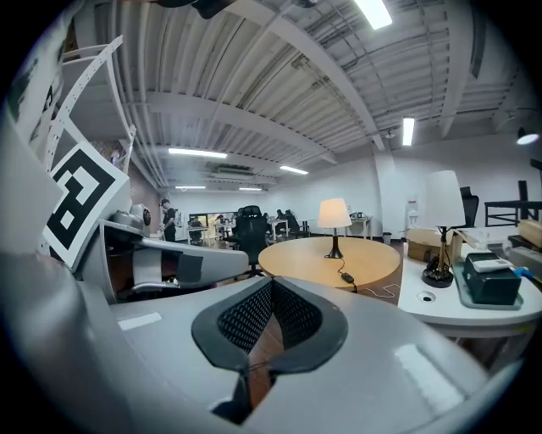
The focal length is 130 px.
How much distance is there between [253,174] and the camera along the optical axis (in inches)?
205.54

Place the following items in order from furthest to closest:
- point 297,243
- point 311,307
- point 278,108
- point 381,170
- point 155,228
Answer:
point 155,228 → point 381,170 → point 278,108 → point 297,243 → point 311,307

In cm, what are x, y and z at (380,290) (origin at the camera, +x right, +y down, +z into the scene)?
(137.3, 98.2, 118.6)

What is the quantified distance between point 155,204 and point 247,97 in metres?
4.88

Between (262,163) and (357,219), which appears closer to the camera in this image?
(357,219)

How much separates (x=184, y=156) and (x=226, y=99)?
245.6 centimetres

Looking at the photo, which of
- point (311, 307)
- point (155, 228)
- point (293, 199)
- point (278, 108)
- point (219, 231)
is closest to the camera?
point (311, 307)

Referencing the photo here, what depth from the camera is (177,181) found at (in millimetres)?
4560

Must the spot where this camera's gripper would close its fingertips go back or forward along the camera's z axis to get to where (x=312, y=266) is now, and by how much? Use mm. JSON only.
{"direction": "forward", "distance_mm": 539}

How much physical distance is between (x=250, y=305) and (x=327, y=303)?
50mm

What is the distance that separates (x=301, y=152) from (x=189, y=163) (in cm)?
382.0

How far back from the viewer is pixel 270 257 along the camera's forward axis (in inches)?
33.83

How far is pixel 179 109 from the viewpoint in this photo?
1.37 m

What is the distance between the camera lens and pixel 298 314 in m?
0.07

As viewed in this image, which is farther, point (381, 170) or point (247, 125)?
point (381, 170)

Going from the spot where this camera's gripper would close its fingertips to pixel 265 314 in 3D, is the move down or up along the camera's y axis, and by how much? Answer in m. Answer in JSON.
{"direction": "down", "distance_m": 0.031}

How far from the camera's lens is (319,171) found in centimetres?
473.8

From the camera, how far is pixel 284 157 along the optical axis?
433.1cm

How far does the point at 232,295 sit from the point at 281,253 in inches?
35.44

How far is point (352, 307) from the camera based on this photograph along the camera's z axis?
0.187 ft

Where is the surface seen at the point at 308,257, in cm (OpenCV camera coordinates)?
(23.5, 28.9, 79.5)

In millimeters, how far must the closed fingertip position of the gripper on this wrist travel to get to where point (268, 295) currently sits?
19

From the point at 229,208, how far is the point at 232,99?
173.37 inches

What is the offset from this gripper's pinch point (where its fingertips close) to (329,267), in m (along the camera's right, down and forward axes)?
(0.303, 0.233, 0.505)

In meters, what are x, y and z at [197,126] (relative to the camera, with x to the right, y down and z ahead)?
(-1.604, -1.850, 2.189)

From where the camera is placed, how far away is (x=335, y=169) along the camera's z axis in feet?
13.88

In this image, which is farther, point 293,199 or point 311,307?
point 293,199
